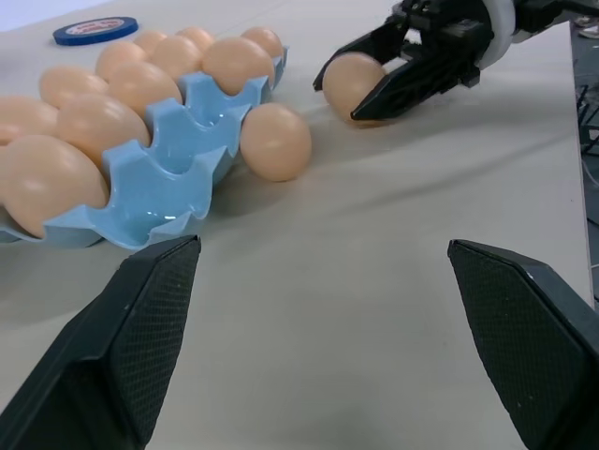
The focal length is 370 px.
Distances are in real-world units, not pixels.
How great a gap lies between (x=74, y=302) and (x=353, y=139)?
0.183 meters

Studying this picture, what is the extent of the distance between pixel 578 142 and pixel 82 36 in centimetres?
56.8

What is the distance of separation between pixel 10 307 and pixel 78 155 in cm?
7.3

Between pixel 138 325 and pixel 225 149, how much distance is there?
0.123 metres

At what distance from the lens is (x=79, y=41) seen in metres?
0.486

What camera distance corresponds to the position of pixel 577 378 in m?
0.058

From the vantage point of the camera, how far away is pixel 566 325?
61 mm

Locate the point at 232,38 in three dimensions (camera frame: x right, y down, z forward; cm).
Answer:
(-4.8, -13.4, 26.2)

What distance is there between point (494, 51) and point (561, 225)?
12.4 cm

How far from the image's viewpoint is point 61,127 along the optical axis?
17.6 cm

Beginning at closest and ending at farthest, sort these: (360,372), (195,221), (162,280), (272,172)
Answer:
1. (162,280)
2. (360,372)
3. (195,221)
4. (272,172)

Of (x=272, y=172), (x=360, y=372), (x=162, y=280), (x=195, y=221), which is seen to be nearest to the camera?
(x=162, y=280)

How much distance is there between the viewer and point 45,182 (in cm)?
15.1

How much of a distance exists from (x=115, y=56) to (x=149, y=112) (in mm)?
85

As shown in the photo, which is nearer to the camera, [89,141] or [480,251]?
[480,251]

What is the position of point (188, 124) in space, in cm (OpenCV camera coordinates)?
(-6.2, -5.7, 20.6)

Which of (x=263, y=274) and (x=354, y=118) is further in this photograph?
(x=354, y=118)

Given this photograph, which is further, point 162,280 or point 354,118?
point 354,118

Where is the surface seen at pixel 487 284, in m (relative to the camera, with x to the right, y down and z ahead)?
(0.043, 0.013, 0.084)

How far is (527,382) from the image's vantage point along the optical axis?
0.069 m

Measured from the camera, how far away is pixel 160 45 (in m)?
0.263

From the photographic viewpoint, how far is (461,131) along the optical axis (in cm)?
23.7

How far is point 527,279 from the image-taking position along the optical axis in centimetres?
7.1
